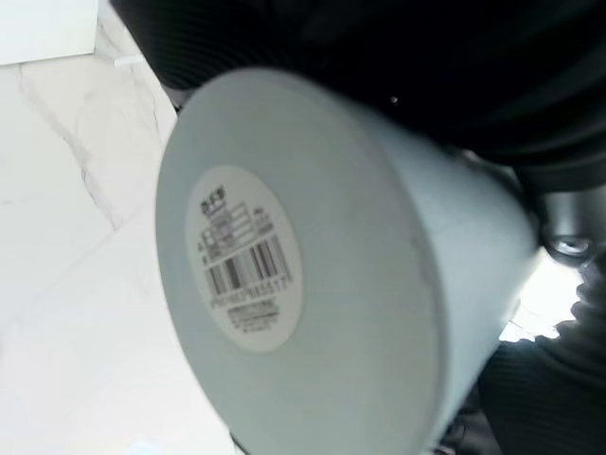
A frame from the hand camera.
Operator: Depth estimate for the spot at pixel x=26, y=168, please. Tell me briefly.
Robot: 0.495 m from the camera.
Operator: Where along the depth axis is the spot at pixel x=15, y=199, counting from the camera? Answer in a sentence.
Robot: The camera is 0.477 m from the spot at pixel x=15, y=199.
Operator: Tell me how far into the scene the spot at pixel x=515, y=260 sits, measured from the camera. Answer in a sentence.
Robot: That's 0.071 m.
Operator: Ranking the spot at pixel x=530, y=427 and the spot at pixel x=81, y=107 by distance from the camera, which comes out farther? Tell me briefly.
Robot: The spot at pixel x=81, y=107.
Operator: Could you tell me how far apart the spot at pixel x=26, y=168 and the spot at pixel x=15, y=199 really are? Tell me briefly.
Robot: Close to 0.058 m.
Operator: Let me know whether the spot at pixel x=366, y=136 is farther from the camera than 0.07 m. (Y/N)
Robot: N
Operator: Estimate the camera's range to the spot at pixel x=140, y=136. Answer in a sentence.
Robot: The depth is 0.620 m.
